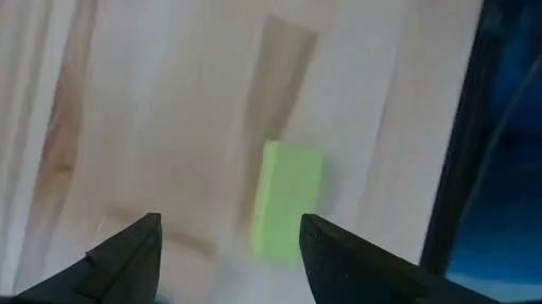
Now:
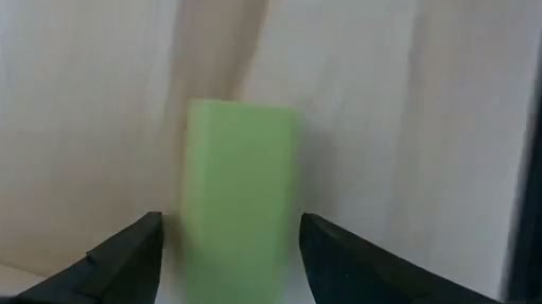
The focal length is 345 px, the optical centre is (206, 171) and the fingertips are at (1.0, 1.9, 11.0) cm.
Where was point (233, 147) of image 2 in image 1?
[287, 171]
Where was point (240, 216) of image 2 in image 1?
[288, 208]
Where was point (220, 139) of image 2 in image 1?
[280, 166]
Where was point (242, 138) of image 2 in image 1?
[292, 166]
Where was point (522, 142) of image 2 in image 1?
[440, 173]
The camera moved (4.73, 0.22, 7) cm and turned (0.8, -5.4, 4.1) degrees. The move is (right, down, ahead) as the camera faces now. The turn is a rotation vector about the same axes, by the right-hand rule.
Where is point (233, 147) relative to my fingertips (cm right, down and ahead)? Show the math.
Same point in image 1: (287, 171)
Lens distortion: small
Without the rotation = (287, 171) rotated by (-0.8, 5.4, -4.1) degrees = (322, 169)
Shift in x = 322 - 233 = 89 px
Pixels from centre = 322 - 206 = 116 px
Depth = (focal length * move right - pixels from centre * move ahead) / shift = (345 * 4.73 - 116 * 7) / 89 = (1631.85 - 812) / 89 = 819.85 / 89 = 9.2 cm
Right of the camera = (x - centre x) * depth / focal length = (233 - 206) * 9.2 / 345 = 0.7 cm
Down from the camera = (y - centre y) * depth / focal length = (147 - 171) * 9.2 / 345 = -0.6 cm
Offset = (right, down, depth) - fingertips = (0.7, -0.6, 9.2) - (1.0, 1.9, 11.0) = (-0.3, -2.5, -1.8) cm
Would the fingertips close on that exact spot? no
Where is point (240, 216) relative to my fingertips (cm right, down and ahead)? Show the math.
Same point in image 1: (288, 208)
Lens distortion: small
Without the rotation = (288, 208) rotated by (-0.8, 5.4, -4.1) degrees = (326, 207)
Shift in x = 326 - 240 = 86 px
Pixels from centre = 326 - 206 = 120 px
Depth = (focal length * move right - pixels from centre * move ahead) / shift = (345 * 4.73 - 120 * 7) / 86 = (1631.85 - 840) / 86 = 791.85 / 86 = 9.2 cm
Right of the camera = (x - centre x) * depth / focal length = (240 - 206) * 9.2 / 345 = 0.9 cm
Down from the camera = (y - centre y) * depth / focal length = (216 - 171) * 9.2 / 345 = 1.2 cm
Offset = (right, down, depth) - fingertips = (0.9, 1.2, 9.2) - (1.0, 1.9, 11.0) = (-0.1, -0.7, -1.8) cm
Would the fingertips close on that exact spot? maybe
